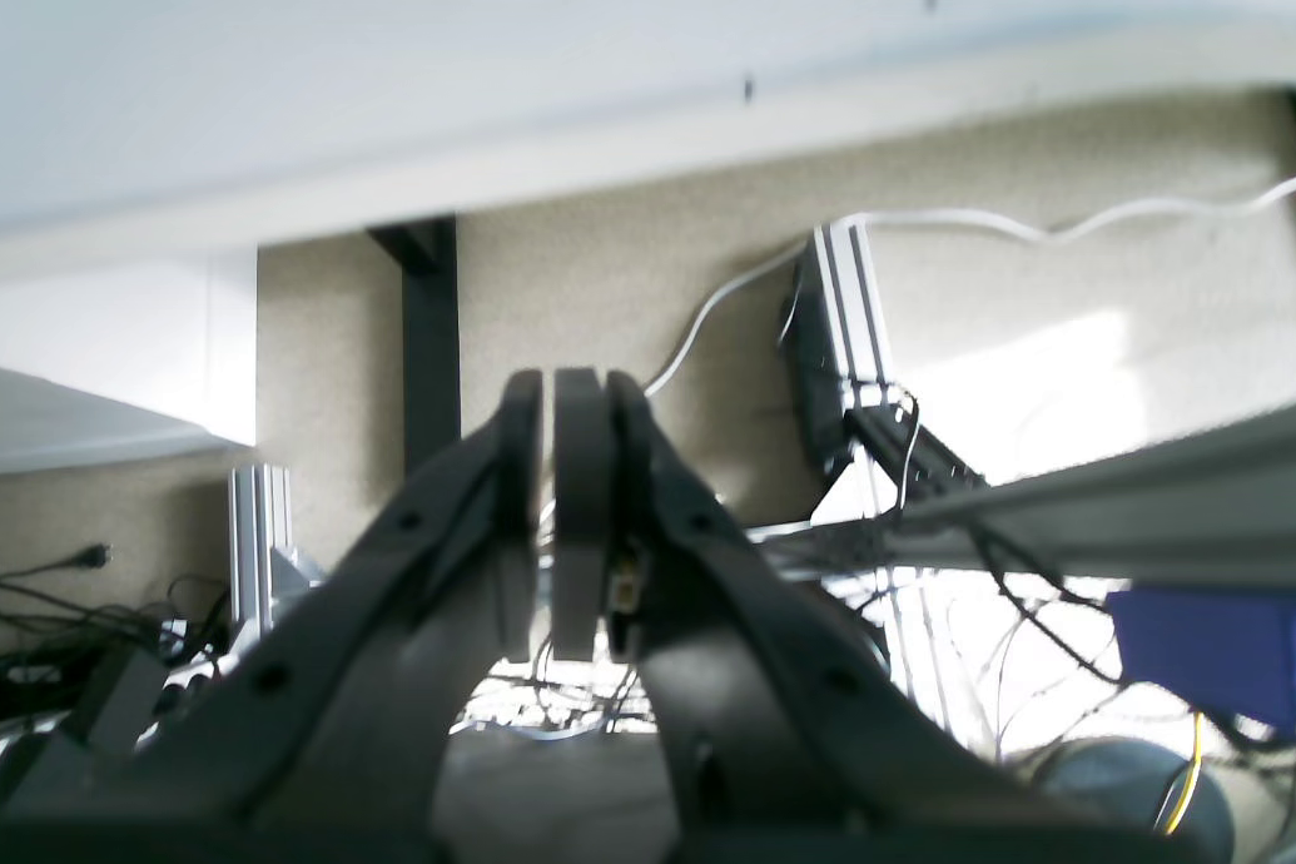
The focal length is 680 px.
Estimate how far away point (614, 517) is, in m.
0.10
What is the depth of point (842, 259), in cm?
81.7
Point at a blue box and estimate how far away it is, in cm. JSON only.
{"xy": [1229, 653], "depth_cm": 24.1}
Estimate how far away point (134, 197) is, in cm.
16.4
